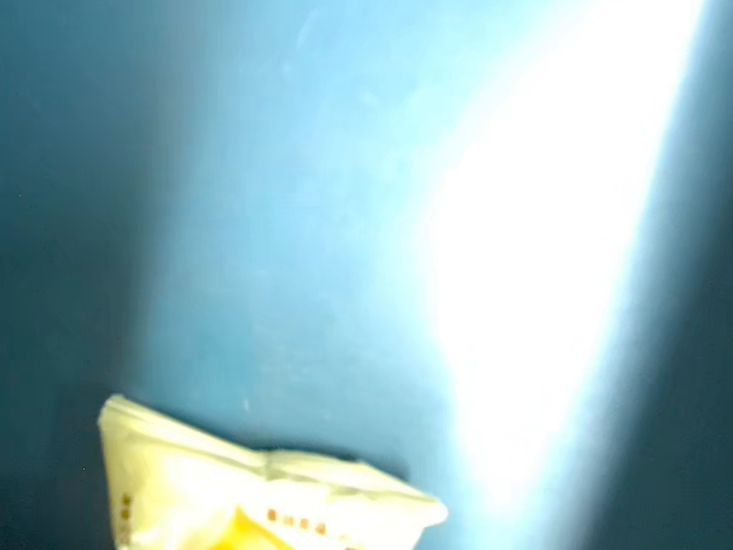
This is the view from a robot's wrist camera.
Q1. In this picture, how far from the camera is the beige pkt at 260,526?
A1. 69mm

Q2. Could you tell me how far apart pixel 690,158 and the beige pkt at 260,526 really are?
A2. 74mm

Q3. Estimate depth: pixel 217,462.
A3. 69mm

